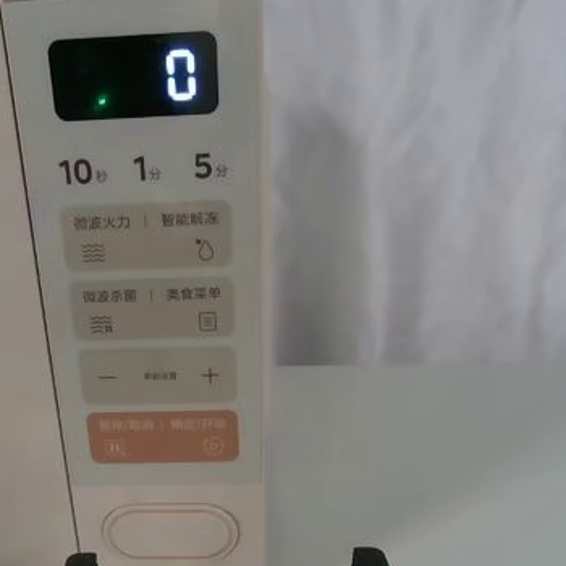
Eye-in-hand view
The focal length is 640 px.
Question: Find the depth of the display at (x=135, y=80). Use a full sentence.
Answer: In this image, the depth of the display at (x=135, y=80) is roughly 20.0 cm.

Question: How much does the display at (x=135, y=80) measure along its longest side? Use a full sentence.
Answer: At full length, the display at (x=135, y=80) measures close to 5.2 cm.

